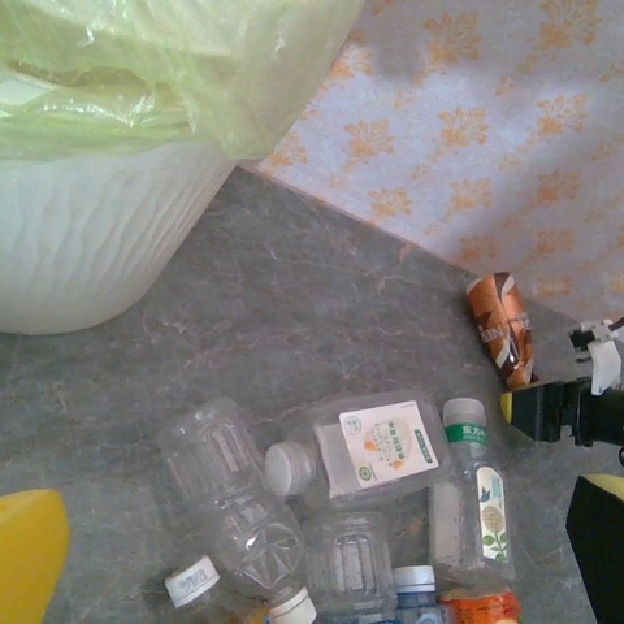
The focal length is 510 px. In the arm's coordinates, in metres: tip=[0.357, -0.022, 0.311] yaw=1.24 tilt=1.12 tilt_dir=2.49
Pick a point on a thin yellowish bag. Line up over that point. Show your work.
Thin yellowish bag: at (95, 66)
Spot straight below the gripper: (61, 597)
Offset right in the picture ≈ -0.061 m, ignoring height (the point only appears right of the landing spot because of the viewpoint)
Offset up in the picture ≈ 0.135 m
Picture right, in the arm's axes = (cos(yaw), sin(yaw)) = (cos(1.24), sin(1.24)) = (0.325, 0.946)
Picture up, in the arm's axes = (-sin(yaw), cos(yaw)) = (-0.946, 0.325)
Move = offset right * picture right + offset up * picture up = -0.061 * (0.325, 0.946) + 0.135 * (-0.946, 0.325) = (-0.148, -0.014) m
Goal = tip + move = (0.357, -0.022) + (-0.148, -0.014) = (0.209, -0.036) m
Length of the move = sqrt((-0.148)^2 + (-0.014)^2) = 0.149 m
Lined up before moving (within 0.02 m)? 0.149 >= 0.02, so no
